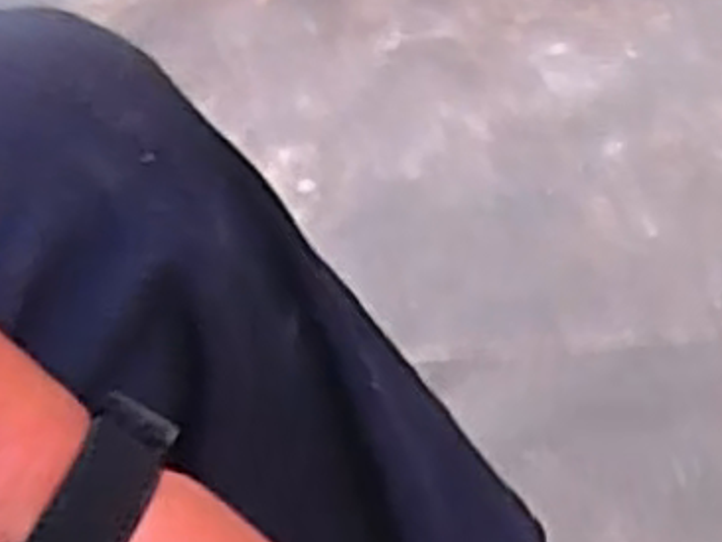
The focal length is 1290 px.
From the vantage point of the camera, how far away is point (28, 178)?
377 millimetres

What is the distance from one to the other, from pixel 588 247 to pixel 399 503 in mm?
421

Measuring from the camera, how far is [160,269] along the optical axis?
1.281 feet

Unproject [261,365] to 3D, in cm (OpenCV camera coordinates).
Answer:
(-3.4, 3.2, 46.3)

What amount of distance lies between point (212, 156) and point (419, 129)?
23.92 inches

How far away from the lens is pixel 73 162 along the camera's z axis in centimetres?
38.3

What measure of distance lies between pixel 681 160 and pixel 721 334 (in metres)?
0.15

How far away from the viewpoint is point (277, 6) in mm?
1178

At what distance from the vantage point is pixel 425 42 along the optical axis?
109.1 centimetres

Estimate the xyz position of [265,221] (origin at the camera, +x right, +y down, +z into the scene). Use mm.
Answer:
(-32, -17, 451)

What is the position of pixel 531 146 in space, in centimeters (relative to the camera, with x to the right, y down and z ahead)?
(13.3, -9.7, 99.3)

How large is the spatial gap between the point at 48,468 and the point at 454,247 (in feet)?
2.09

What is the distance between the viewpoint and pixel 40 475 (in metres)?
0.32

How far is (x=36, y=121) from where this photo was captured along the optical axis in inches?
15.39

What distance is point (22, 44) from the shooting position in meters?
0.41

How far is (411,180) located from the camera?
0.99 metres
